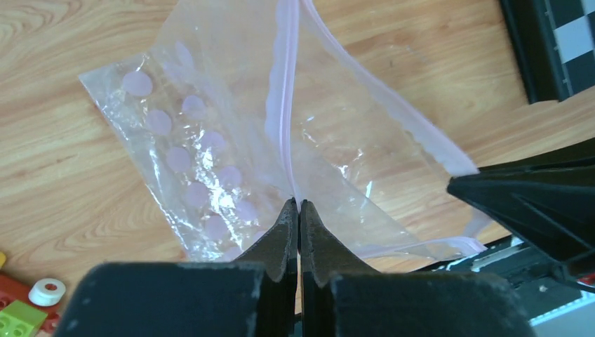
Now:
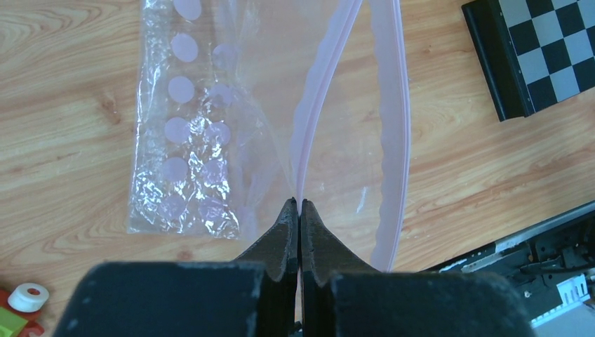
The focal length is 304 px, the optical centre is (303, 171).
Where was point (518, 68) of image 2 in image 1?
[554, 44]
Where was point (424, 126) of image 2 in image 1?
[438, 114]
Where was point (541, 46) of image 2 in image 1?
[586, 14]
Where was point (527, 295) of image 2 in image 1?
[542, 289]
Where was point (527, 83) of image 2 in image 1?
[564, 61]
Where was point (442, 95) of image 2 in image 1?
[461, 77]
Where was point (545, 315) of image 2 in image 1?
[561, 308]
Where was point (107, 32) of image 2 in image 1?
[91, 26]
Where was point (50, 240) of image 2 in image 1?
[60, 239]
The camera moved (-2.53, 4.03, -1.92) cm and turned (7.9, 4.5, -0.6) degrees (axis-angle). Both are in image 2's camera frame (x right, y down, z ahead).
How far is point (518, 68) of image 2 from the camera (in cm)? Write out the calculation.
Same point in image 1: (554, 44)
Lens distortion: small
Corrected for the turn = (554, 44) rotated by (-7.9, -4.5, 0.6) degrees = (508, 99)
Disparity in y = 99 - 68 = 31 px
Pixels from centre = 99 - 171 = -72 px
Depth = (focal length · move down - pixels from centre · move ahead) / disparity = (304 · 4.03 - (-72) · (-1.92)) / 31 = (1225.12 - 138.24) / 31 = 1086.88 / 31 = 35.1 cm
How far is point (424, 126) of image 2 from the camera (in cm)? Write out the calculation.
Same point in image 1: (438, 114)
Lens distortion: small
Corrected for the turn = (438, 114) rotated by (-7.9, -4.5, 0.6) degrees = (409, 159)
Disparity in y = 159 - 126 = 33 px
Pixels from centre = 159 - 171 = -12 px
Depth = (focal length · move down - pixels from centre · move ahead) / disparity = (304 · 4.03 - (-12) · (-1.92)) / 33 = (1225.12 - 23.04) / 33 = 1202.08 / 33 = 36.4 cm
